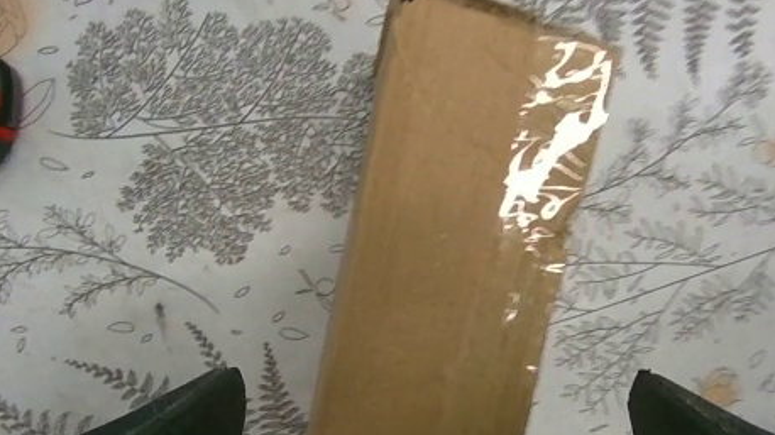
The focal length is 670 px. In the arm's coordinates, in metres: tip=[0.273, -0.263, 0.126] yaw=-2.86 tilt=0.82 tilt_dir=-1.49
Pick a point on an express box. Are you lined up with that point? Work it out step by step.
Express box: at (454, 320)
Spot straight below the gripper: (432, 384)
Gap right in the image ≈ 0.004 m
Gap up in the image ≈ 0.014 m
Image right, in the arm's axes = (cos(yaw), sin(yaw)) = (cos(-2.86), sin(-2.86)) = (-0.961, -0.278)
Image up, in the arm's axes = (-sin(yaw), cos(yaw)) = (0.278, -0.961)
Move = gap right * image right + gap up * image up = 0.004 * (-0.961, -0.278) + 0.014 * (0.278, -0.961) = (0.000, -0.015) m
Target = tip + move = (0.273, -0.263) + (0.000, -0.015) = (0.273, -0.278) m
Distance to move = sqrt(0.000^2 + (-0.015)^2) = 0.015 m
Lined up (within 0.02 m)? 0.015 < 0.02, so yes
